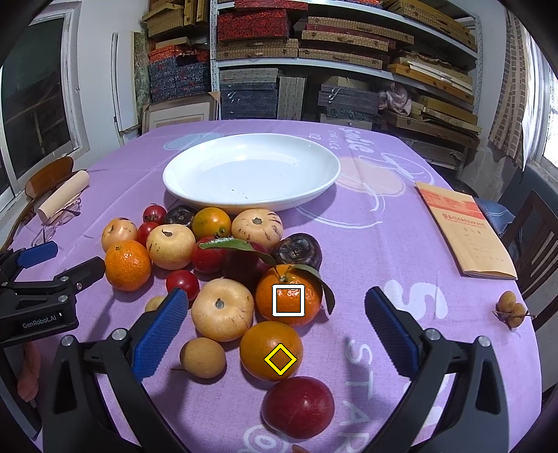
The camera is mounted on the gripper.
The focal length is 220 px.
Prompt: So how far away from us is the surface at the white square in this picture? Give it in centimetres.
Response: 12.7 cm

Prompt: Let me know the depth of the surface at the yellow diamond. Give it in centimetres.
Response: 10.0 cm

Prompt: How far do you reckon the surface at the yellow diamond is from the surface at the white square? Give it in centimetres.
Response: 3.8 cm

